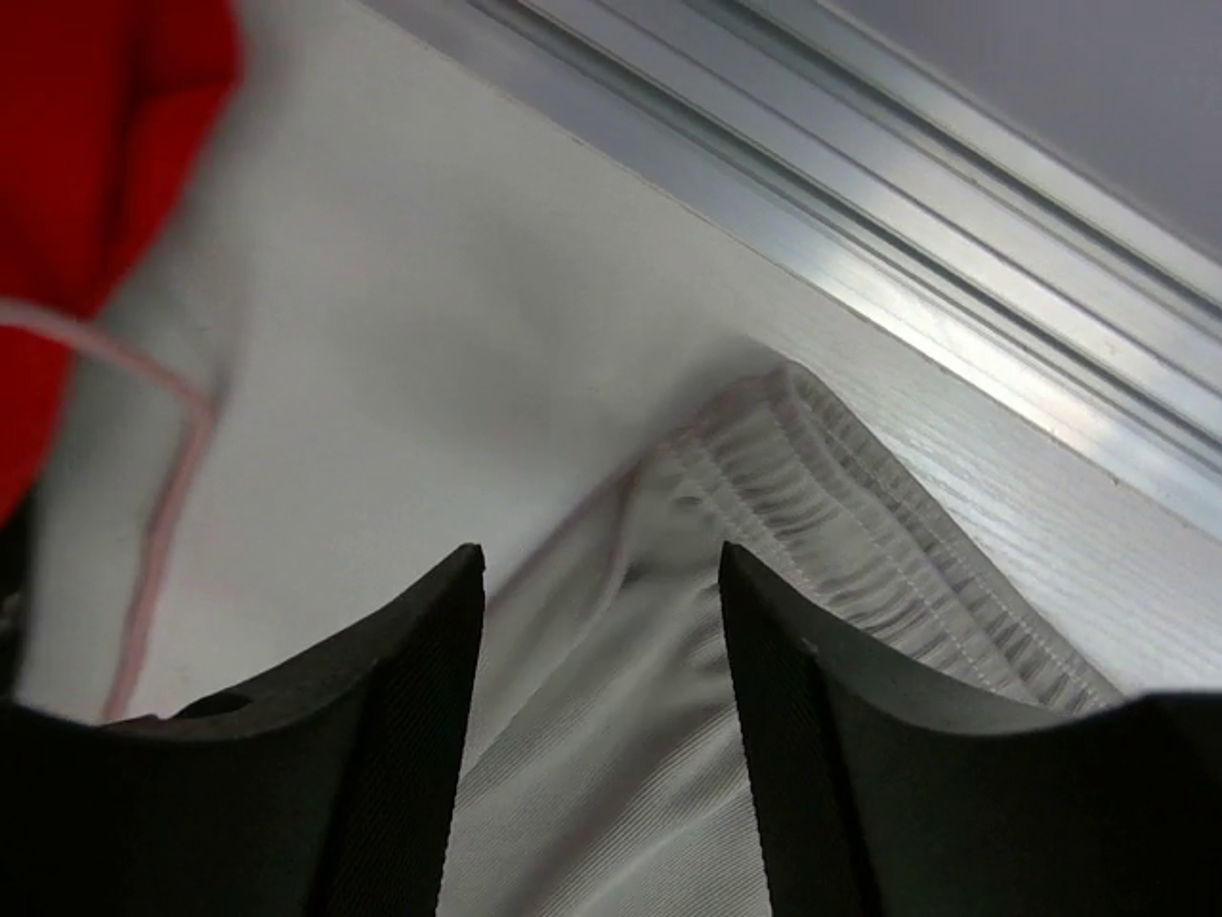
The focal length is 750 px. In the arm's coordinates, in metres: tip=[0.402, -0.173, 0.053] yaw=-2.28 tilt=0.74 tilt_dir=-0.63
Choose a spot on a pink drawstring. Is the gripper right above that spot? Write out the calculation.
Pink drawstring: pixel (27, 316)
Where the gripper would land: (612, 518)
Error right in the image ≈ -0.098 m
Error up in the image ≈ 0.049 m
Image right, in the arm's axes = (cos(yaw), sin(yaw)) = (cos(-2.28), sin(-2.28)) = (-0.651, -0.759)
Image up, in the arm's axes = (-sin(yaw), cos(yaw)) = (0.759, -0.651)
Move = error right × image right + error up × image up = -0.098 × (-0.651, -0.759) + 0.049 × (0.759, -0.651) = (0.101, 0.042) m
Target = tip + move = (0.402, -0.173) + (0.101, 0.042) = (0.503, -0.131) m
Length of the move = √(0.101² + 0.042²) = 0.109 m
Lined up (within 0.02 m)? 0.109 ≥ 0.02, so no
